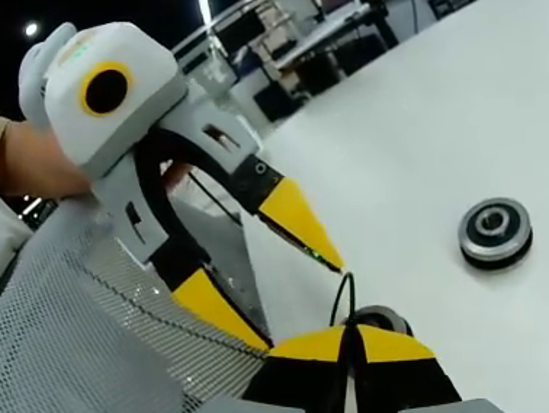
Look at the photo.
- depth to the spot at pixel column 222, row 165: 153 mm
- shallower of the spot at pixel column 456, row 60 and the spot at pixel column 281, row 220: The spot at pixel column 281, row 220
- range to the spot at pixel column 347, row 335: 96 mm
- depth of the spot at pixel column 145, row 172: 168 mm
- depth to the spot at pixel column 164, row 221: 154 mm
